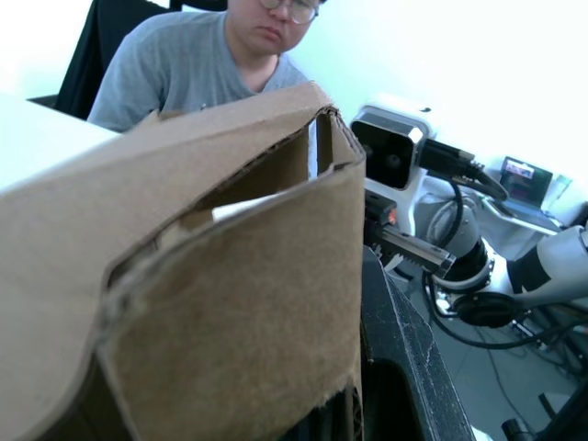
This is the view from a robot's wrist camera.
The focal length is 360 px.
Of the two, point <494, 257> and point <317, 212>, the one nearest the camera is point <317, 212>.
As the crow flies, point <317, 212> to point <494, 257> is 366 millimetres.
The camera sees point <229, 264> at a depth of 76 millimetres.
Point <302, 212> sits 78 millimetres from the camera.
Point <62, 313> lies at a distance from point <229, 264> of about 34 millimetres.
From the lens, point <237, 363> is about 80 millimetres away.
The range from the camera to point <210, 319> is 76 millimetres.
